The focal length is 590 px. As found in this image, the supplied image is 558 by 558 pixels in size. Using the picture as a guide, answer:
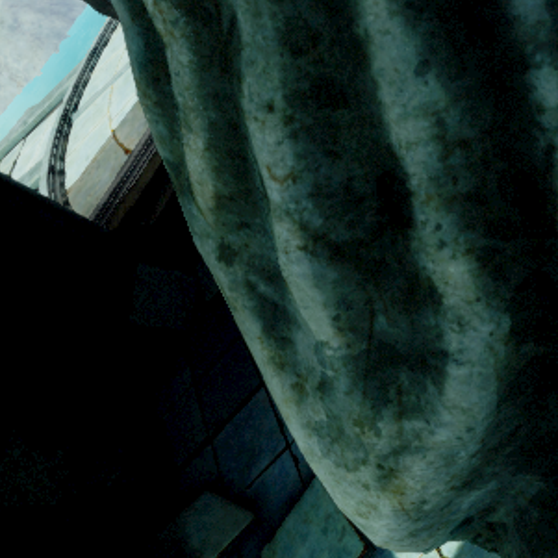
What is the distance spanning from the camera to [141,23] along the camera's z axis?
1313 millimetres

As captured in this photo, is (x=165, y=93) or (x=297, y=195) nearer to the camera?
(x=297, y=195)

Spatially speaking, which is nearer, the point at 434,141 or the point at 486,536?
the point at 434,141

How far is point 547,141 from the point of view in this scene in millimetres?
874

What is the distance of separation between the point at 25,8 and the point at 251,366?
5404cm

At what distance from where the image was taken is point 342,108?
1.08 meters

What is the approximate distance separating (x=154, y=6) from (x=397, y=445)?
106 cm

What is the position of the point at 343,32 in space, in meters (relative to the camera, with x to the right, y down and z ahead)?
(0.11, -0.42, 0.96)

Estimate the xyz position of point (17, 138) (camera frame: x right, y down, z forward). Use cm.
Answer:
(-624, -357, 1564)

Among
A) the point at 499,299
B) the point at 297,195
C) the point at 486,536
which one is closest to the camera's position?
the point at 499,299

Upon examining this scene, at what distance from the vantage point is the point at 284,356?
1508mm

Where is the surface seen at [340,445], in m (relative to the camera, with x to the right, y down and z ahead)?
(0.16, 0.39, 1.47)

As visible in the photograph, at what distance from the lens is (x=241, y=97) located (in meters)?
1.13

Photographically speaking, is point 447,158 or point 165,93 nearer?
point 447,158

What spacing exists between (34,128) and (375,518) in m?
15.9

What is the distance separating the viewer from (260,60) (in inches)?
41.6

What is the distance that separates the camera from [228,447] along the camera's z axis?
629cm

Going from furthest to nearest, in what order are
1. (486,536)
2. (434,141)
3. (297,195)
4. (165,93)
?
(486,536) > (165,93) > (297,195) > (434,141)

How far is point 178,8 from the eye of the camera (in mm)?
1129

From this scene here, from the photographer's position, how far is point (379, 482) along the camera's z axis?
1453mm

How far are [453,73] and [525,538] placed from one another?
1246 mm

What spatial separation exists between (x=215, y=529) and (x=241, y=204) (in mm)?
4684

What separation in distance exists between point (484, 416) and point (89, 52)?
15.0m
